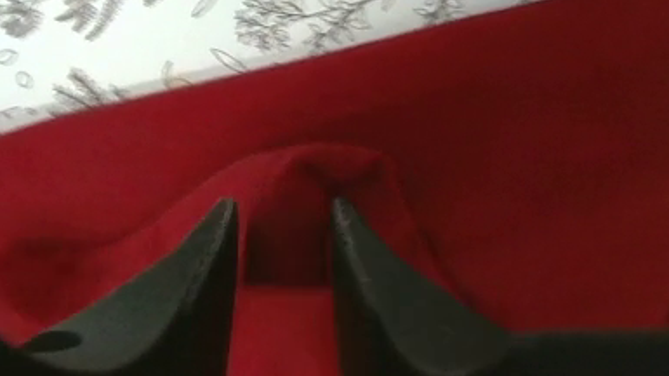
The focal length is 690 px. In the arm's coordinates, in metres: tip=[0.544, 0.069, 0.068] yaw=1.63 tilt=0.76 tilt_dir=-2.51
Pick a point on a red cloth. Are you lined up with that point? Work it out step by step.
Red cloth: at (619, 157)
Where the gripper would land if it went straight down: (344, 169)
Gap right in the image ~ 0.064 m
Gap up in the image ~ 0.010 m
Image right, in the arm's axes = (cos(yaw), sin(yaw)) = (cos(1.63), sin(1.63)) = (-0.059, 0.998)
Image up, in the arm's axes = (-sin(yaw), cos(yaw)) = (-0.998, -0.059)
Move = gap right * image right + gap up * image up = 0.064 * (-0.059, 0.998) + 0.010 * (-0.998, -0.059) = (-0.014, 0.063) m
Target = tip + move = (0.544, 0.069) + (-0.014, 0.063) = (0.530, 0.132) m
Distance to move = sqrt((-0.014)**2 + 0.063**2) = 0.065 m
Lined up (within 0.02 m)? 0.065 >= 0.02, so no
